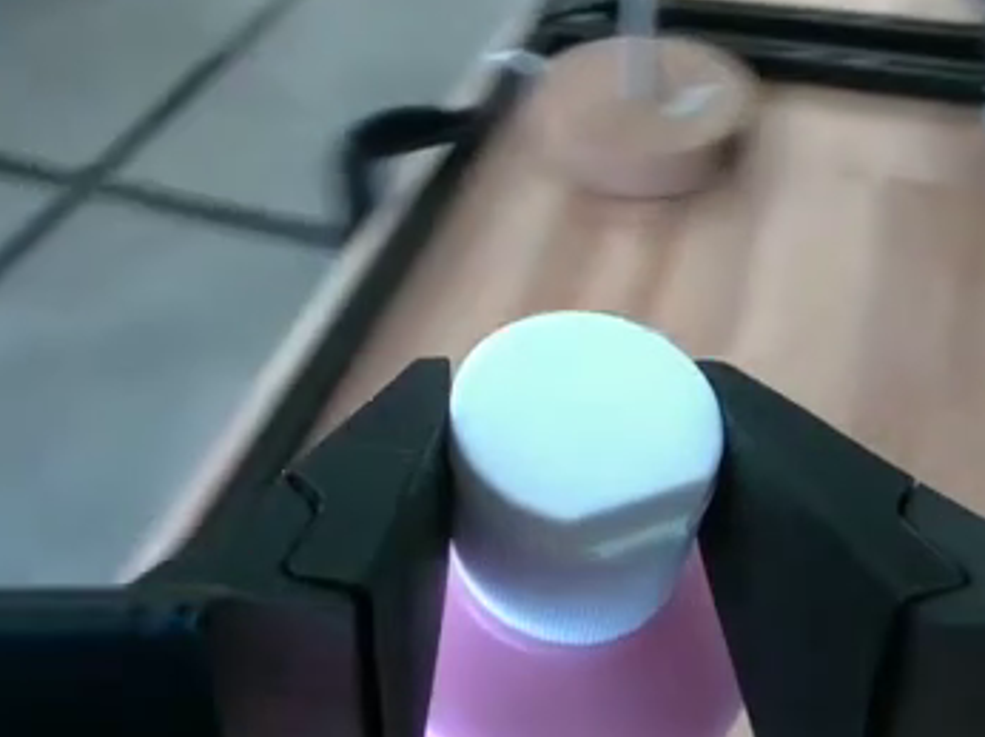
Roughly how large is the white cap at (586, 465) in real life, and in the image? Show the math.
Real size ≈ 3.3 cm
Endpoints: (586, 314), (586, 644)
Size in pixels = 644 - 314 = 330 px
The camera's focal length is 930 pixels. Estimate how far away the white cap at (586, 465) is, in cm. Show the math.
Distance from the camera = focal length · real size / size in pixels = 930 · 3.3 / 330 = 9.3 cm
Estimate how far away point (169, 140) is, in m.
2.21
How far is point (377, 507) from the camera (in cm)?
7.1
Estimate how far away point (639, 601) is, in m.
0.09
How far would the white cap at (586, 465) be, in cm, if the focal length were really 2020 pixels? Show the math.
Distance from the camera = focal length · real size / size in pixels = 2020 · 3.3 / 330 = 20.2 cm
